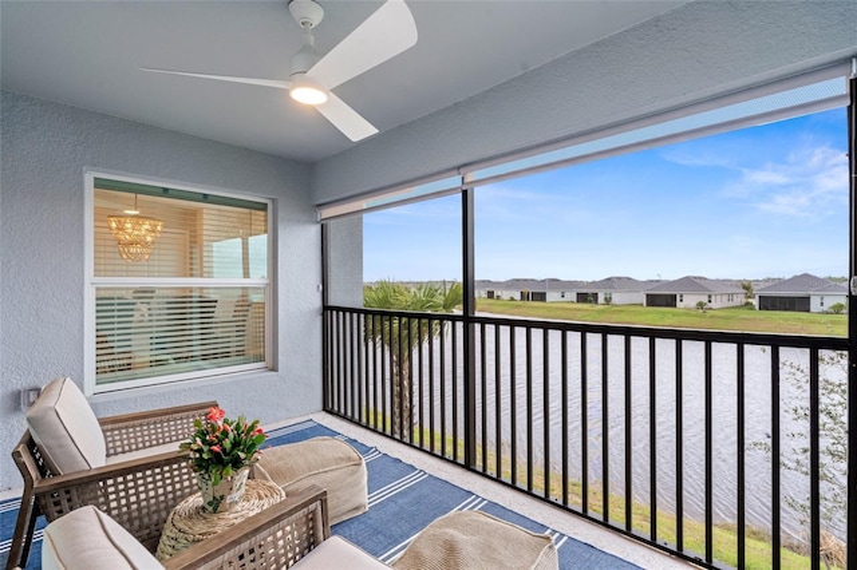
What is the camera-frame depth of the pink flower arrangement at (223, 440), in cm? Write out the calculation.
Opposite edges: (188, 462), (259, 422)
Physical size parallel to the image plane: about 29.0 cm
Size in pixels = sqrt((259 - 188)^2 + (462 - 422)^2) = 81 px
Focal length: about 420 px
Depth = focal length * physical size / size in pixels = 420 * 29.0 / 81 = 150.4 cm
